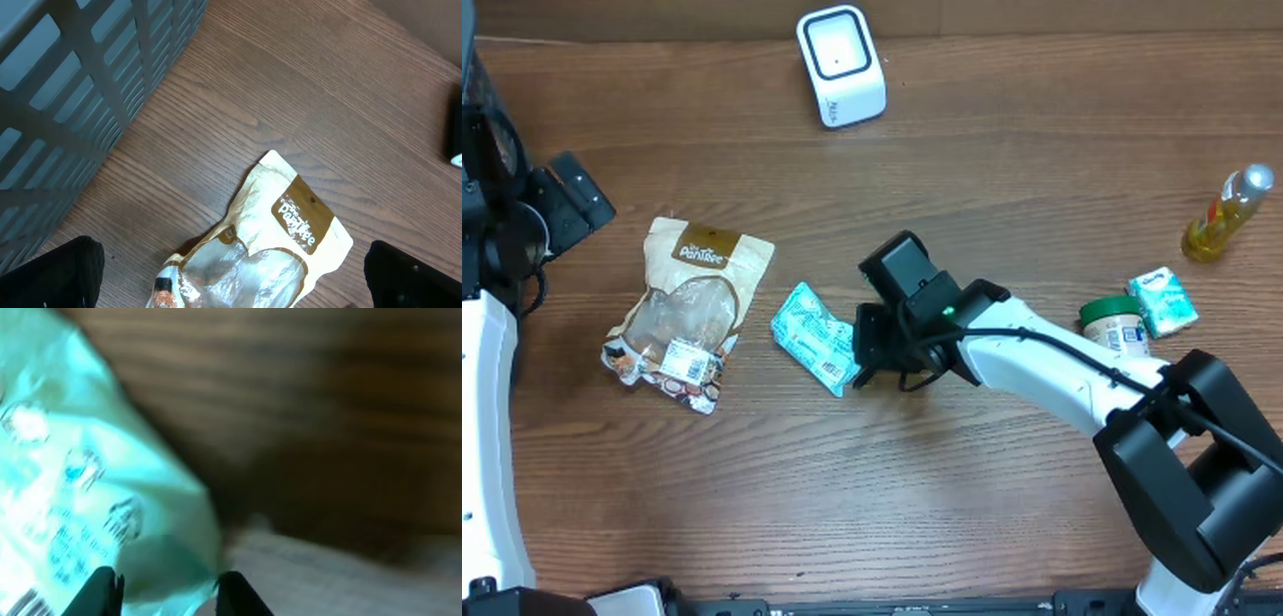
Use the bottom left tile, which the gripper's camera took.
Q: my fingertips and the teal packet at pixel 17,443, less than 12 centimetres apart?
A: Yes.
